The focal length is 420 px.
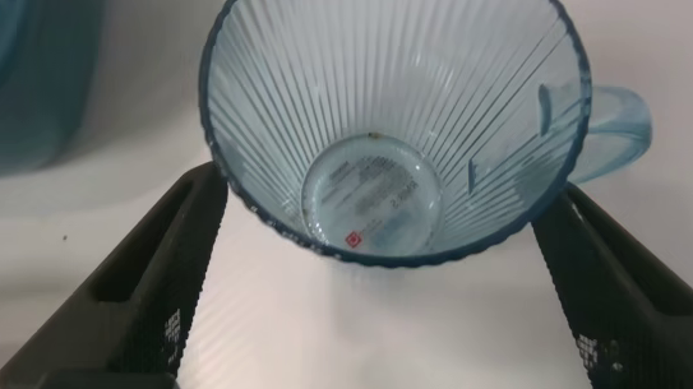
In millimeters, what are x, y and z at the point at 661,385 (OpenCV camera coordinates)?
(55, 33, 72)

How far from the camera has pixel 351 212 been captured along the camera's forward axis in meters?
0.165

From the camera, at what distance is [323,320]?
0.181 meters

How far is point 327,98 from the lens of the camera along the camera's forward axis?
0.483 ft

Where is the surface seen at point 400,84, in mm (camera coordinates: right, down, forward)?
(19, -38, 146)

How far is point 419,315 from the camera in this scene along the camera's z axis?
18.1 cm

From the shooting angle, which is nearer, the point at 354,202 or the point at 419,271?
the point at 354,202

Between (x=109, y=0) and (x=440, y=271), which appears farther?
(x=109, y=0)

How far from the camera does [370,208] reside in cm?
16.6

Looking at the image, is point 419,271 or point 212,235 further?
point 419,271

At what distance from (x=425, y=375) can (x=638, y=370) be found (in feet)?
0.355

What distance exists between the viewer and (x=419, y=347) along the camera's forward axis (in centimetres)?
17.7

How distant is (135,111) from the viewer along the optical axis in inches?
8.25

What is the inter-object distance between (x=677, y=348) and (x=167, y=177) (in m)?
0.196

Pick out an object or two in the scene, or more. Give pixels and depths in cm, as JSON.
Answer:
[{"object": "cup", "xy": [396, 105], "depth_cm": 15.3}]

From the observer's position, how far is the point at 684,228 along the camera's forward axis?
192mm

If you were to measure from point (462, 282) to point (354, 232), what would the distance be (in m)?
0.058

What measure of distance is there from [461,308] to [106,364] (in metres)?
0.148
